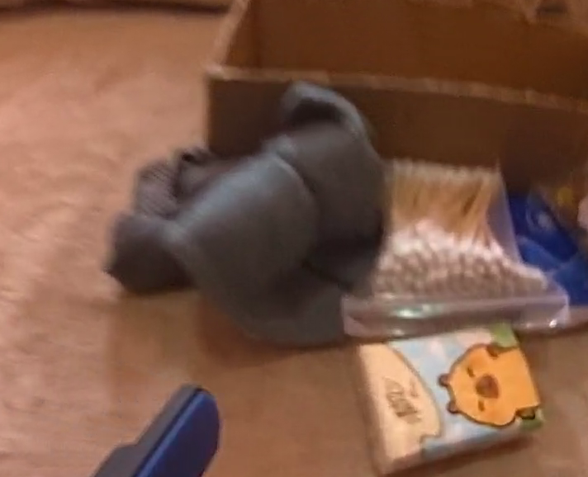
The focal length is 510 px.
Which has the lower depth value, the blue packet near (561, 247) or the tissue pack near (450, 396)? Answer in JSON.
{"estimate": "tissue pack"}
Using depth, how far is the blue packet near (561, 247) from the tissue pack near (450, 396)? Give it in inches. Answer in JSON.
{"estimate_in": 3.9}
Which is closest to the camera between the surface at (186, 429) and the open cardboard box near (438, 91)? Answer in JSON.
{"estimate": "surface at (186, 429)"}
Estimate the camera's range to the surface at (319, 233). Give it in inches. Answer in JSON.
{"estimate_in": 7.6}
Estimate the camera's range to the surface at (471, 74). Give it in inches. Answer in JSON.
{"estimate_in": 12.3}
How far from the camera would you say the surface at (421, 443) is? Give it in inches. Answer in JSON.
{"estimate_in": 6.2}
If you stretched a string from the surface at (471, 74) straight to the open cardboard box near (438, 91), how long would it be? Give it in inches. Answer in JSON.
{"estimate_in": 5.3}
